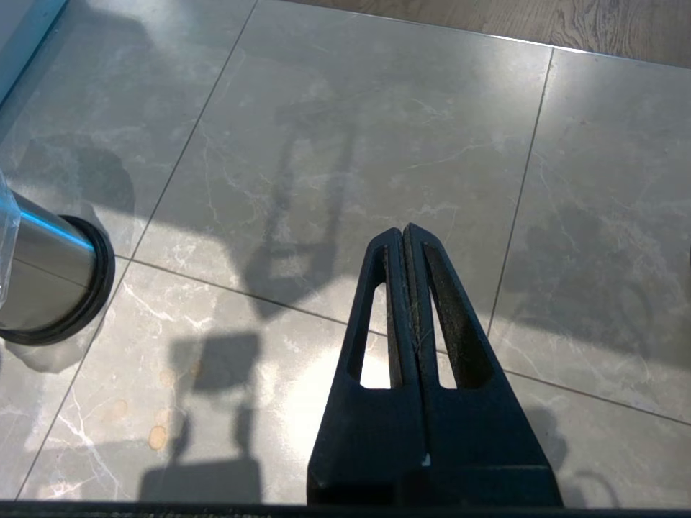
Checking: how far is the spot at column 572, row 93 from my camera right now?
Close to 776 mm.
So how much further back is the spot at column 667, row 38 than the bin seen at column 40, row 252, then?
That's about 126 mm.
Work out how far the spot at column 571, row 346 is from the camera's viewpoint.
Depth: 643 mm.
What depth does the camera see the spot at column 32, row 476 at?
The spot at column 32, row 476 sits about 696 mm away.
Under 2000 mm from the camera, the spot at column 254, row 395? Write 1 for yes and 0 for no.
1
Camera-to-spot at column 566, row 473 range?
Looks like 592 mm.
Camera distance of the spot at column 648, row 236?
I'd say 677 mm.
